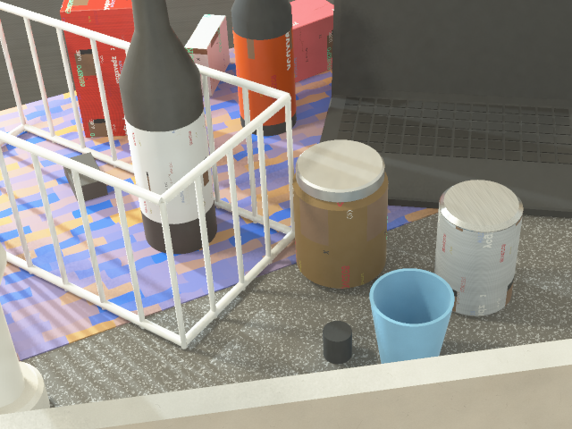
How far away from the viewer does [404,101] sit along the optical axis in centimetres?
118.8

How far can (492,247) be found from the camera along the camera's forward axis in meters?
0.860

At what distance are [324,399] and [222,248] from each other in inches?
17.93

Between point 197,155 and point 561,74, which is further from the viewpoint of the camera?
point 561,74

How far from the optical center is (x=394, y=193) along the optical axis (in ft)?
3.439

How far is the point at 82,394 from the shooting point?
2.834 feet

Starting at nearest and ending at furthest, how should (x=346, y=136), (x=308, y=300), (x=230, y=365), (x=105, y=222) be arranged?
(x=230, y=365), (x=308, y=300), (x=105, y=222), (x=346, y=136)

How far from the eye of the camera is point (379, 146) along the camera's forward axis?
111.7 cm

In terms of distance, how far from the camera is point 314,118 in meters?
1.191

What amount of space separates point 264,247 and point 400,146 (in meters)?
0.218

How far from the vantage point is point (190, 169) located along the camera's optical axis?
946 millimetres

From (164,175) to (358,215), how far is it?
19.3 centimetres

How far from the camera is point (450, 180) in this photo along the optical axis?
1.061 meters

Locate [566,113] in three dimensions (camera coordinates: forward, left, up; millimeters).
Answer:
(1151, -328, 118)

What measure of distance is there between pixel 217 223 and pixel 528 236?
0.323 meters

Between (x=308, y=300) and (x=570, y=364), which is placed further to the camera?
(x=308, y=300)

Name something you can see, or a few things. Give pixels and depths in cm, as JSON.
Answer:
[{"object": "cap", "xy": [337, 342], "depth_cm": 86.1}, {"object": "box", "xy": [210, 46], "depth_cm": 121.1}]

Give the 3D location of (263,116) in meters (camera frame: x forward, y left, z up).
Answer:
(0.882, 0.020, 0.088)
